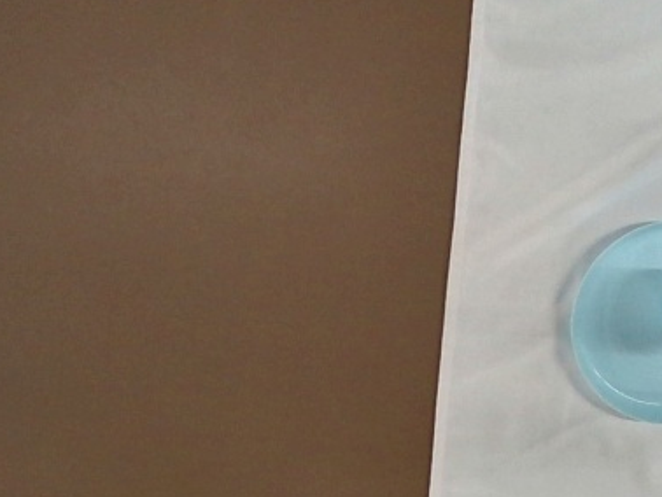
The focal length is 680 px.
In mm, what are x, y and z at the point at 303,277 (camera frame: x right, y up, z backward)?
(-24, -27, -628)

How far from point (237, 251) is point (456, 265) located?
20.0 centimetres

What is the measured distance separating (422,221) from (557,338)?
0.536 ft

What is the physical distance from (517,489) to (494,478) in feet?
0.079

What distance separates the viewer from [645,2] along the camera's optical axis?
0.579 meters

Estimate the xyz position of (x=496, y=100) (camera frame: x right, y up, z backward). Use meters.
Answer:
(0.146, 0.129, -0.599)

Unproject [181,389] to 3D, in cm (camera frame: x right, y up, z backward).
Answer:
(-14.0, -13.4, -64.8)

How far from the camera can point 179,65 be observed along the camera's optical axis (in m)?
0.635

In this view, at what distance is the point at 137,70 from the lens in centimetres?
64.1

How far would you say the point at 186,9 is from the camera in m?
0.633

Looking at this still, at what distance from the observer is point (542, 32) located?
592mm

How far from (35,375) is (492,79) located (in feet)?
1.655

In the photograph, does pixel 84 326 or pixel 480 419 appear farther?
pixel 84 326

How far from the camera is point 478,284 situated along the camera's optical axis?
60.6 cm

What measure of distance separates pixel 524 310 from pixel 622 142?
17.1cm

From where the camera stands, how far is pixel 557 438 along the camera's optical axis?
602 mm

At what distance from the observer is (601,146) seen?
0.588 metres

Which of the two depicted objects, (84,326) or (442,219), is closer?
(442,219)

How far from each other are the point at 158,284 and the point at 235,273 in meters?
0.073

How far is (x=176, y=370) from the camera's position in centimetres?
64.8
